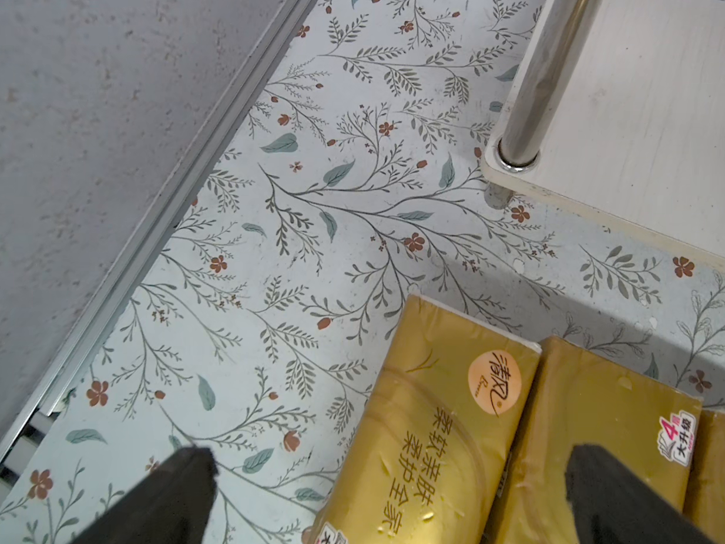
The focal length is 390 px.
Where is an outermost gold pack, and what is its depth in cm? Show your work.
Pixel: (398, 524)
Endpoints: (351, 444), (494, 491)
Size in pixels = sqrt((494 - 351)^2 + (491 - 444)^2) = 151 px
Real size: about 7.7 cm
Distance = focal length * real size / size in pixels = 390 * 7.7 / 151 = 19.9 cm
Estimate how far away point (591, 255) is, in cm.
31.1
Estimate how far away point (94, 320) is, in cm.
33.7
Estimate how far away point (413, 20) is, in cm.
39.5
